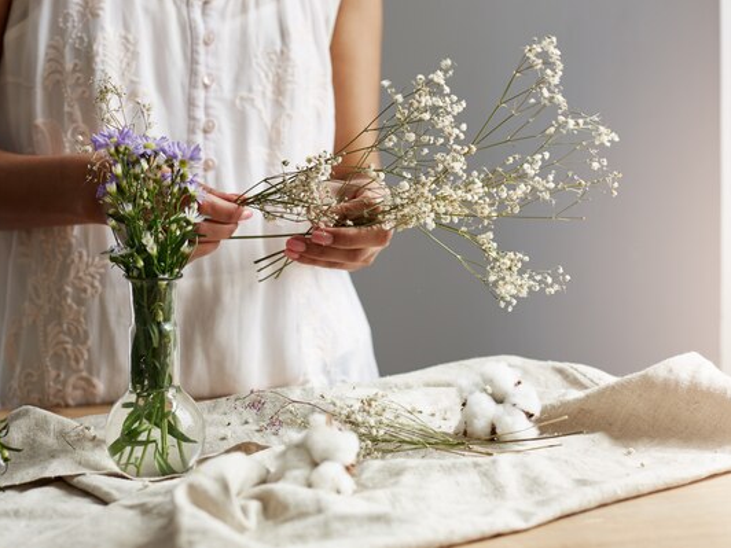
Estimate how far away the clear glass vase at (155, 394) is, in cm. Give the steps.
Edge pixels: (155, 279), (155, 477)
True size ~ 19.9 cm
Size in the image = 477 - 279 = 198 px
Focal length ~ 1010 px
Depth = focal length * true size / size in the image = 1010 * 19.9 / 198 = 101.5 cm
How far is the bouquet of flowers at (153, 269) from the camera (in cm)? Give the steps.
Edge pixels: (145, 105), (148, 477)
True size ~ 37.0 cm
Size in the image = sqrt((148 - 145)**2 + (477 - 105)**2) = 372 px
Depth = focal length * true size / size in the image = 1010 * 37.0 / 372 = 100.5 cm
